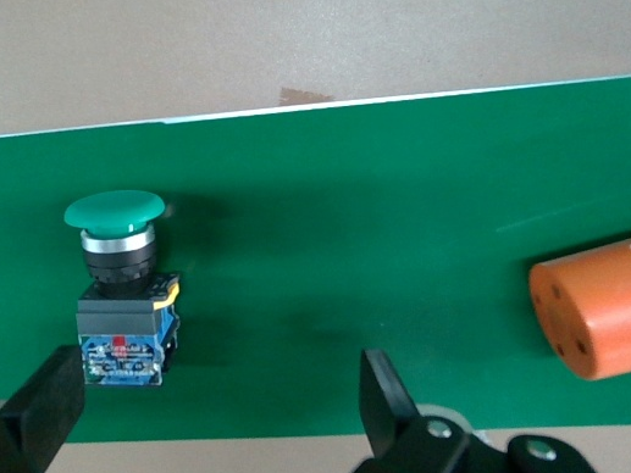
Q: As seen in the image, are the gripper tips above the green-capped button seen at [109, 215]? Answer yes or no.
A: no
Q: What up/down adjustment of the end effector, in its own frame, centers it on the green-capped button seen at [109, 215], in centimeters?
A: up by 5.0
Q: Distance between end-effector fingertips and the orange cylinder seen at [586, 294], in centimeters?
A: 12.8
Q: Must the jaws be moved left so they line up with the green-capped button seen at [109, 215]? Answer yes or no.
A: yes
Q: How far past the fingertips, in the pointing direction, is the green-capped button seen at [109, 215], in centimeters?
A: 1.2
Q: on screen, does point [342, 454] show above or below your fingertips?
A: below
